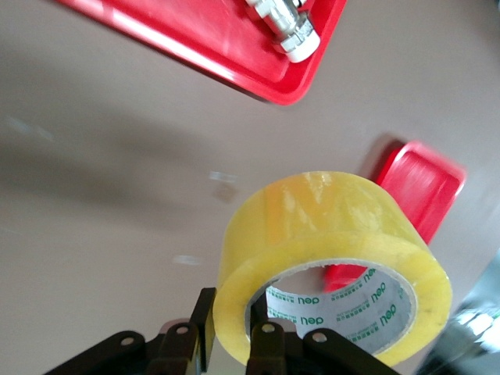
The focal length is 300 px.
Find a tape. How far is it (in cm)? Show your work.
Location: (313, 219)
Endpoints: (220, 266), (442, 270)
Span in the image = √((442 − 220)² + (270 − 266)²) = 222 px
True span ≈ 9.2 cm
Distance from the camera = focal length × true span / span in the image = 300 × 9.2 / 222 = 12.4 cm
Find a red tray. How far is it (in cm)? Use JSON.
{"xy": [212, 35], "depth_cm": 32.8}
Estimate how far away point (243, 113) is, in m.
0.382
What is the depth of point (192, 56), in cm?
31.5
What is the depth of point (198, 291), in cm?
46.6
